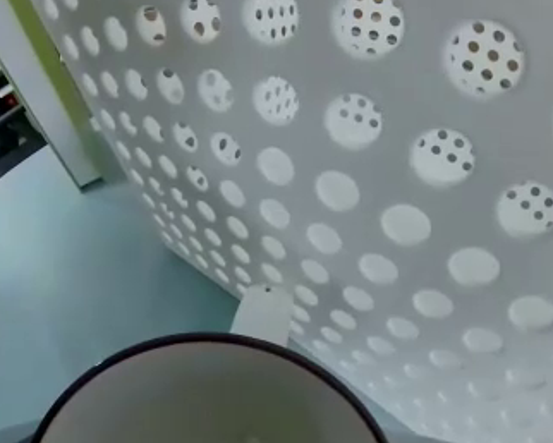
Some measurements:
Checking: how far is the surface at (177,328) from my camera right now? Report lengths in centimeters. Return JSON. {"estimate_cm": 16.0}
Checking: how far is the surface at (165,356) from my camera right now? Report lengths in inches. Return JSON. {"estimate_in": 2.3}
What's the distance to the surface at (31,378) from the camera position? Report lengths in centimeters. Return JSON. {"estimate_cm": 11.4}
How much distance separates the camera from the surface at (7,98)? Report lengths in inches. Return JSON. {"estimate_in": 38.7}
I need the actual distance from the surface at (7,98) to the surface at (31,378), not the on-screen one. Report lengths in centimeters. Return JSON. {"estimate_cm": 177.8}
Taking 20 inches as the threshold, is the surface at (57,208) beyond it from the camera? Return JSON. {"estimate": false}
